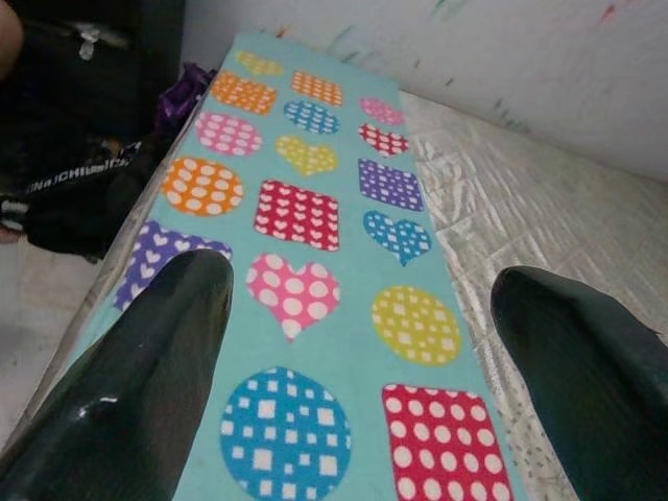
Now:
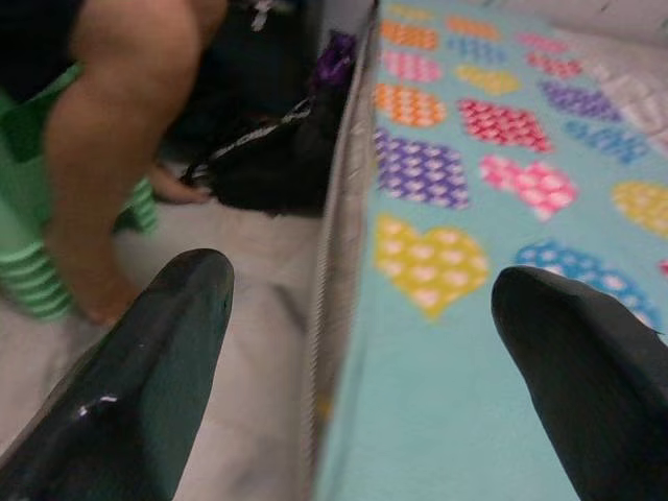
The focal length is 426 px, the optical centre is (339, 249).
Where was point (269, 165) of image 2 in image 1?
[87, 209]
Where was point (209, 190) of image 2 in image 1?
[18, 227]
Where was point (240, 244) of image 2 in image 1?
[44, 294]
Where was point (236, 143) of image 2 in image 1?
[54, 179]
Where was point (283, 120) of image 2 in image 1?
[107, 163]
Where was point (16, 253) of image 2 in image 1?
out of view
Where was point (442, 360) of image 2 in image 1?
out of view
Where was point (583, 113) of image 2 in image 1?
[389, 200]
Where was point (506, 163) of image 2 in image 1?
[281, 264]
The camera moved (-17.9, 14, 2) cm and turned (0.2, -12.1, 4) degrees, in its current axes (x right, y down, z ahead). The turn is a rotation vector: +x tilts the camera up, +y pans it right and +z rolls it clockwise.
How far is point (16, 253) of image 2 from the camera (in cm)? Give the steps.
Same point in image 1: out of view, so can't triangulate
Estimated depth ≈ 65.5 cm
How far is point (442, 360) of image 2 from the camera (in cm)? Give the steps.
Same point in image 1: out of view, so can't triangulate
Estimated depth ≈ 32.1 cm
